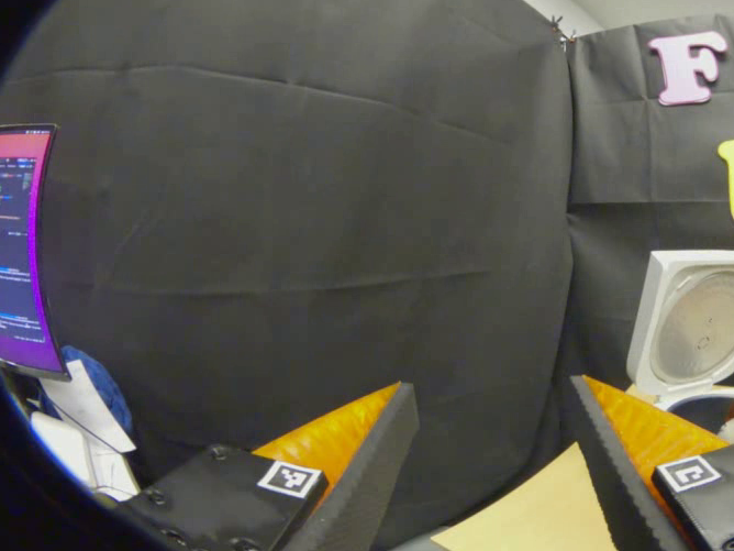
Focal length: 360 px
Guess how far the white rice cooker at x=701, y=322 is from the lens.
33.8 centimeters
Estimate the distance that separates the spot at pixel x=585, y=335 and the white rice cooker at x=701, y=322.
70.2 centimeters
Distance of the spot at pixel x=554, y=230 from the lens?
101.4 centimeters
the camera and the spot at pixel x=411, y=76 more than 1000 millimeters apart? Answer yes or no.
no
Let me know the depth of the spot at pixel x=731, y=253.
29.6 centimeters
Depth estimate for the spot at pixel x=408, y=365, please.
79.0 centimeters
